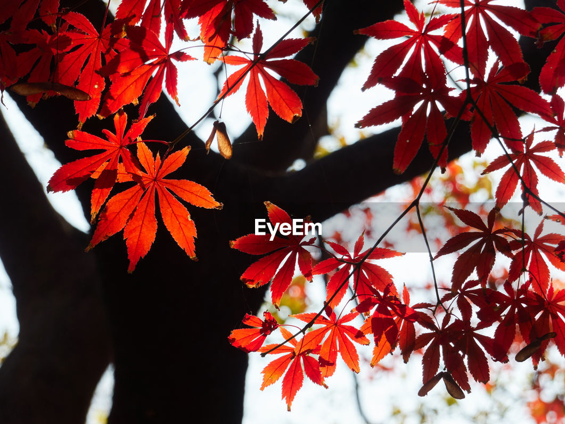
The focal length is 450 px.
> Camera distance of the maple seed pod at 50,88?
25.3 centimetres
